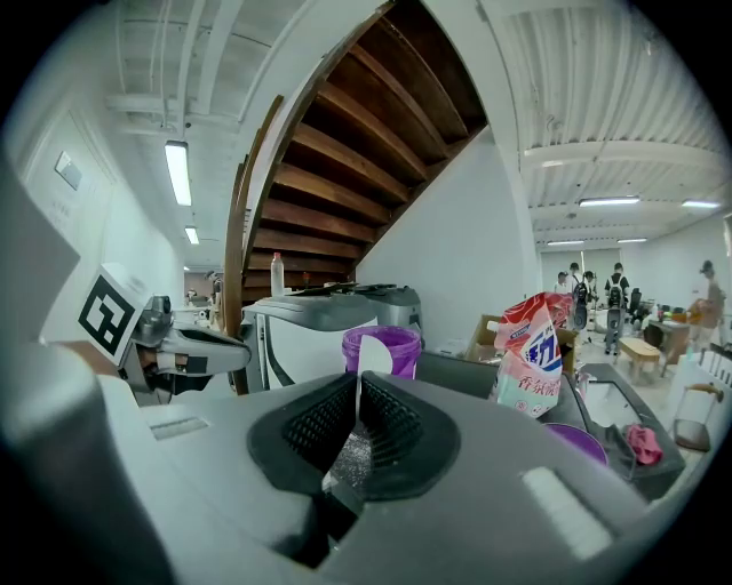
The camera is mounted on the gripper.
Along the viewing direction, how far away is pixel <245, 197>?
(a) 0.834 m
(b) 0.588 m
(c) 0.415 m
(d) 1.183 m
(d)

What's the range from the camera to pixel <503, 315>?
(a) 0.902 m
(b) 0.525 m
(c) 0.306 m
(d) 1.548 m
(c)

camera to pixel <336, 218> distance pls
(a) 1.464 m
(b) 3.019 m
(a)

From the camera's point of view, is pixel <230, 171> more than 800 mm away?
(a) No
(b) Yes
(b)

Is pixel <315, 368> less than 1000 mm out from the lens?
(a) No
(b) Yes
(b)

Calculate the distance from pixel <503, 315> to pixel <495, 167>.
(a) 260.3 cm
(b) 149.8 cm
(b)

